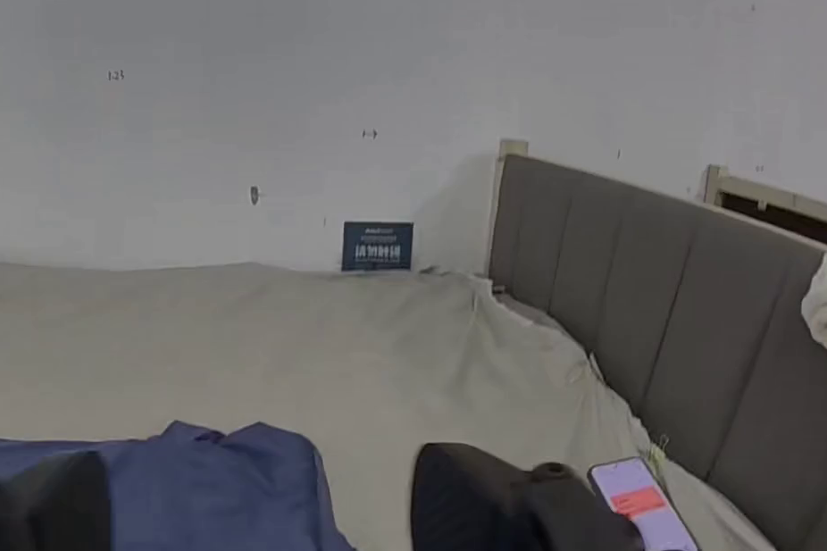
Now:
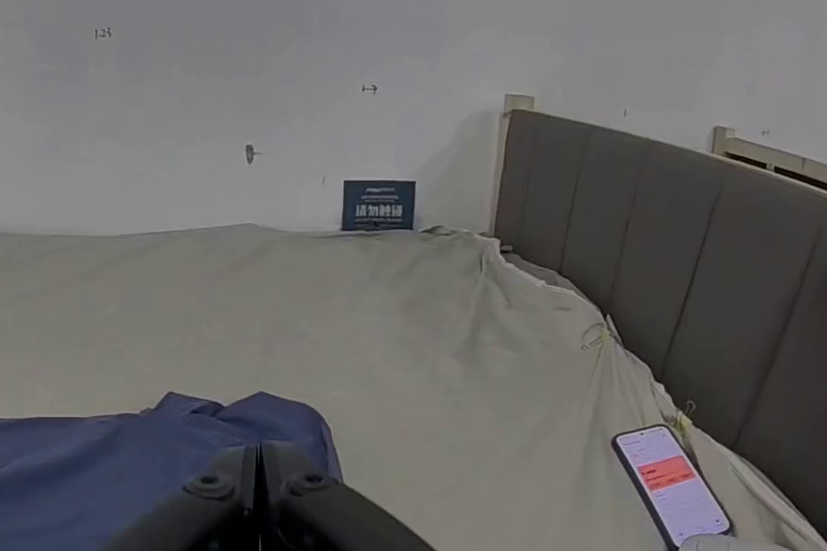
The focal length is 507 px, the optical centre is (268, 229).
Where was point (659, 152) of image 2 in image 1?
[640, 198]
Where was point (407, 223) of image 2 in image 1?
[405, 264]
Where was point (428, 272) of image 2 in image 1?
[422, 311]
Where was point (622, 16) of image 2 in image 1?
[616, 60]
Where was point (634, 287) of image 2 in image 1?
[616, 326]
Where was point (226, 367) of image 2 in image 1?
[228, 398]
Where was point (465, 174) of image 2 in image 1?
[461, 216]
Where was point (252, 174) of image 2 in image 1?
[256, 214]
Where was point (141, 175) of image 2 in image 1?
[150, 212]
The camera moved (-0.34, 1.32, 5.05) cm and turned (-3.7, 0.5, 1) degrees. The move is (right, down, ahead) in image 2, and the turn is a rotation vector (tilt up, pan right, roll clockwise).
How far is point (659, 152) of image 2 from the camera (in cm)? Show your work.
In image 1: (640, 198)
Lens distortion: too large to triangulate
Estimated depth ~ 56.5 cm
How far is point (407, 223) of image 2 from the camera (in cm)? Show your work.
In image 1: (405, 264)
Lens distortion: small
Without the rotation = (405, 264) rotated by (3.7, -0.5, -1) degrees = (400, 229)
Parallax in x = 400 - 407 = -7 px, too small to triangulate
Estimated depth ~ 121.8 cm
